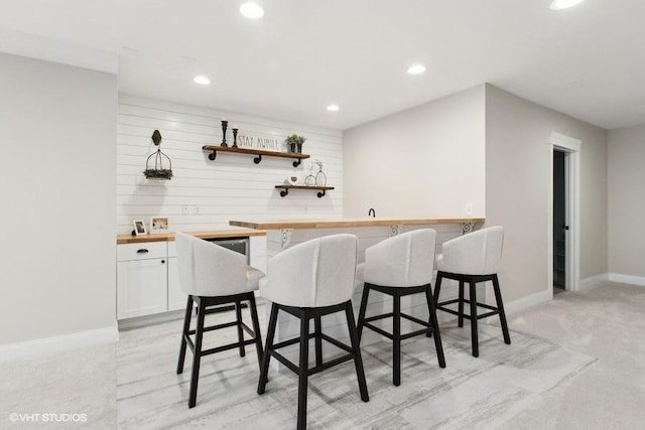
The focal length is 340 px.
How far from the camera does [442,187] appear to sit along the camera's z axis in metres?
3.85

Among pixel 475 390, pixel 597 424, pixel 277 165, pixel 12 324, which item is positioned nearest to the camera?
pixel 597 424

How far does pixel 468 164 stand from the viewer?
3.58 m

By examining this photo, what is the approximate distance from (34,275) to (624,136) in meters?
7.64

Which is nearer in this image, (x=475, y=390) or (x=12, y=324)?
(x=475, y=390)

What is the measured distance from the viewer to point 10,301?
2641 mm

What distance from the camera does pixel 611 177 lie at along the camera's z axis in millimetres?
5367

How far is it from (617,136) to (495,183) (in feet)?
11.4

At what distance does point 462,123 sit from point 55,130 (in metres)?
3.81

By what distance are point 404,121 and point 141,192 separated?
3.33 m

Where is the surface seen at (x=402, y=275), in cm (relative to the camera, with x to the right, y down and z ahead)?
(54, 41, 227)

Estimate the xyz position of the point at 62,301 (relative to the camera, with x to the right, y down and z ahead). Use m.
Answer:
(-2.17, 0.72, 2.82)

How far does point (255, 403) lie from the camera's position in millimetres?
2055

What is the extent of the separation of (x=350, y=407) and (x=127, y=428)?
1234mm

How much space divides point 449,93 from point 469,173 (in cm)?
93

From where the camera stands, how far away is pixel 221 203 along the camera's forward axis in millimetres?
4387

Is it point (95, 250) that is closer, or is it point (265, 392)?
point (265, 392)

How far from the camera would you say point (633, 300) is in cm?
430

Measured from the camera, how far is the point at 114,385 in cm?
228

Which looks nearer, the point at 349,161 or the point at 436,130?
the point at 436,130

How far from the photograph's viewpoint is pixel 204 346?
2.91 metres

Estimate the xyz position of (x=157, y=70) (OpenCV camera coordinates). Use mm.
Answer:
(-1549, -1355, 3168)

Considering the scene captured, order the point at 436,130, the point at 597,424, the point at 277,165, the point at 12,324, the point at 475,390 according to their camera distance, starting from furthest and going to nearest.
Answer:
the point at 277,165, the point at 436,130, the point at 12,324, the point at 475,390, the point at 597,424
